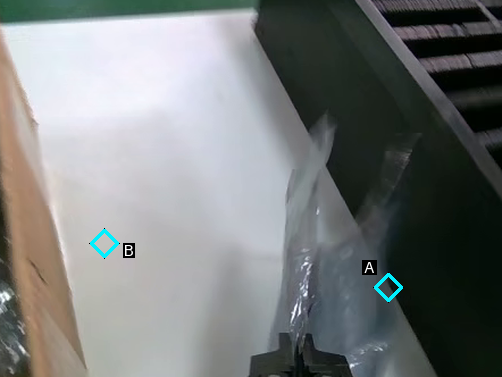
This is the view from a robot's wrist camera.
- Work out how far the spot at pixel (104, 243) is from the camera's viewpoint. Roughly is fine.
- About 14 in.
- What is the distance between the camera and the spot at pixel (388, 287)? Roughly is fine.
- About 14 in.
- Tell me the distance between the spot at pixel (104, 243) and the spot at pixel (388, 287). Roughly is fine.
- About 9 in.
